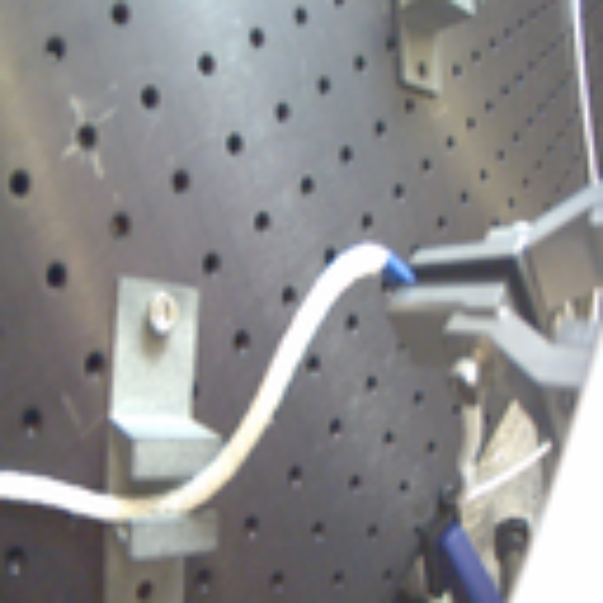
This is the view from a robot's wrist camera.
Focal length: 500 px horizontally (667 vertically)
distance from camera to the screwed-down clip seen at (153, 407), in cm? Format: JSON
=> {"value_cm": 15.8}
